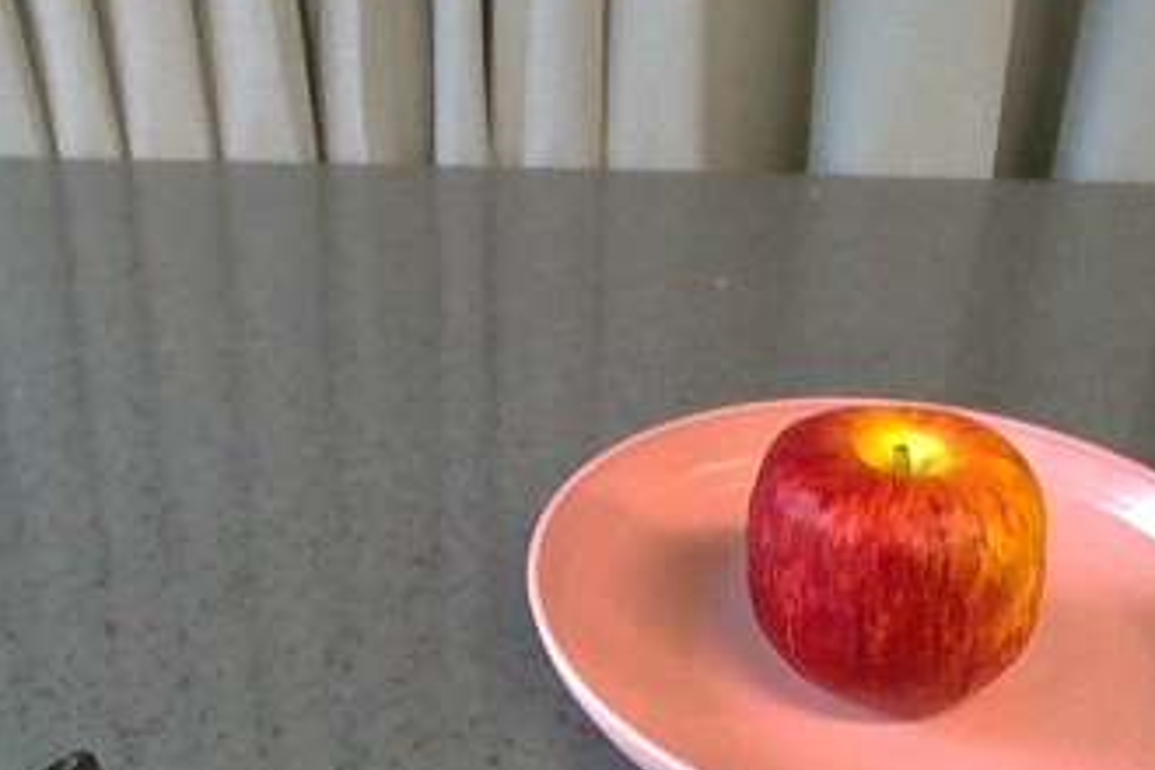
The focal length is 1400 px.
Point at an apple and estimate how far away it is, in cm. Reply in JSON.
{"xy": [897, 526], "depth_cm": 30.2}
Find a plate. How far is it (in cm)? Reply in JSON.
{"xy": [1149, 729], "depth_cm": 33.4}
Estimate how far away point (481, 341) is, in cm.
54.4
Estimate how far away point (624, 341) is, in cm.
54.6
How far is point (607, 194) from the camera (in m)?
0.699
